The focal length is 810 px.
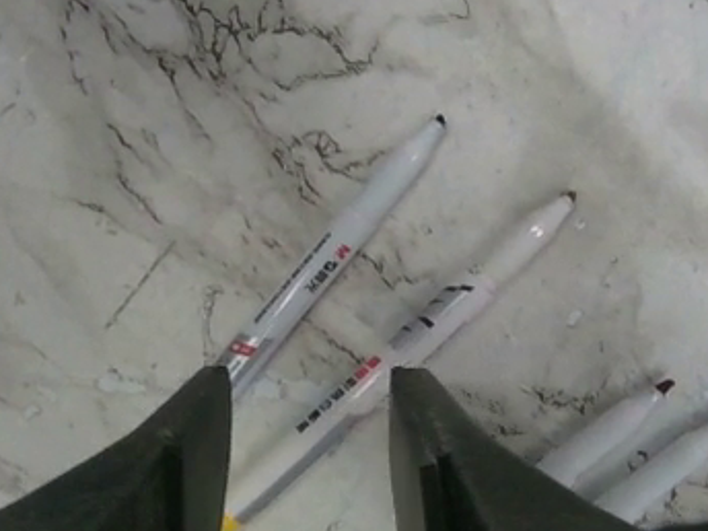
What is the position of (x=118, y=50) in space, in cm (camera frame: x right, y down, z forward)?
(-6.2, -5.7, 21.4)

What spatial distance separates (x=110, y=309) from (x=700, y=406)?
0.158m

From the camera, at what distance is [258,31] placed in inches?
8.15

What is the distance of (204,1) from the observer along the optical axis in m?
0.208

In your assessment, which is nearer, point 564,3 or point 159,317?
point 564,3

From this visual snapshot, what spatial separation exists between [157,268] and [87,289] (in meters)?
0.022

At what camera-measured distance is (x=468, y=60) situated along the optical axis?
20.0 centimetres

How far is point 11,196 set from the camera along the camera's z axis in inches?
8.83

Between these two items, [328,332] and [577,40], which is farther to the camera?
[328,332]

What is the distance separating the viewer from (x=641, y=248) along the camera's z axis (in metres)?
0.199

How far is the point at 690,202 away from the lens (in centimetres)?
19.6

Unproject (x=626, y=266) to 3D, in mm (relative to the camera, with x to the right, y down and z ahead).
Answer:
(67, 0, 200)

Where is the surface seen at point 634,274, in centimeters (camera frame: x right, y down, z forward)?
(6.9, 0.2, 20.0)

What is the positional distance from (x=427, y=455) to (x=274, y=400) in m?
0.125

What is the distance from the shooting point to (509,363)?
208mm

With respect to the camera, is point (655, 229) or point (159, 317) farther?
point (159, 317)

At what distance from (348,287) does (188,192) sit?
0.050 m

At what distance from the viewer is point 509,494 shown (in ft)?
0.281

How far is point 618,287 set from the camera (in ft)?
0.661

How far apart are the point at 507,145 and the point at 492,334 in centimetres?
4.8

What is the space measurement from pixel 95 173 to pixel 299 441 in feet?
0.299
